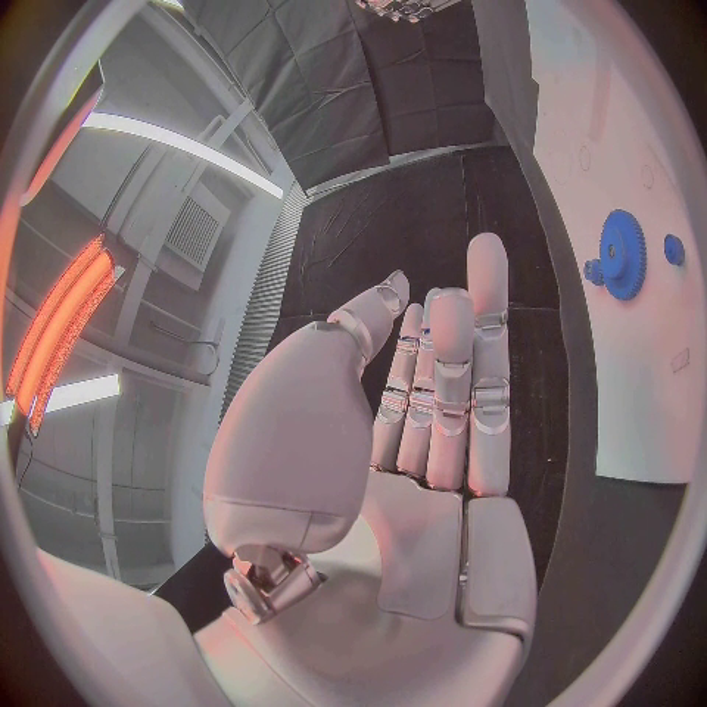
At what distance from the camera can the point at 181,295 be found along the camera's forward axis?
1428mm

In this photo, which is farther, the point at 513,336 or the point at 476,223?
the point at 476,223

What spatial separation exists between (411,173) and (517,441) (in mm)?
1123

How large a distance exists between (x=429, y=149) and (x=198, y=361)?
7.235ft

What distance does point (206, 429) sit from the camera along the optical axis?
1211 millimetres

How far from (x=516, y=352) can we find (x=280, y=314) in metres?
1.160

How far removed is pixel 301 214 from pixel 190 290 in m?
1.244

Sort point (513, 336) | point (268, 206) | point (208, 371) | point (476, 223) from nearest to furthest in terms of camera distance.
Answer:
1. point (513, 336)
2. point (476, 223)
3. point (208, 371)
4. point (268, 206)

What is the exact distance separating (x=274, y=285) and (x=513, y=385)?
1.362 meters

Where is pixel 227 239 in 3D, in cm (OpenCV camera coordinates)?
(-139.7, -100.3, 175.1)

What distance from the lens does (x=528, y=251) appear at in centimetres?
54.7

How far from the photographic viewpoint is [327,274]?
1.012 meters

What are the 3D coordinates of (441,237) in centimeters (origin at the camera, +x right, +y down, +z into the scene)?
(34.9, -39.2, 73.4)

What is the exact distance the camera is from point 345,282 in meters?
0.937

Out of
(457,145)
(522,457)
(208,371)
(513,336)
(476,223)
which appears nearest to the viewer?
(522,457)

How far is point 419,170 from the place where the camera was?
882mm

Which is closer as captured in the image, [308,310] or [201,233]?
[308,310]

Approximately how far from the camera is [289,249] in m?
1.280

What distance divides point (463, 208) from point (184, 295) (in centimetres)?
223.4

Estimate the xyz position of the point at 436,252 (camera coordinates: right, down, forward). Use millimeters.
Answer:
(322, -333, 732)

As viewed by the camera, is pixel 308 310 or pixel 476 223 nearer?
pixel 476 223

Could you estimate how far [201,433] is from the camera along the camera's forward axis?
4.039 ft

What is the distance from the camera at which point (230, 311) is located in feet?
4.703
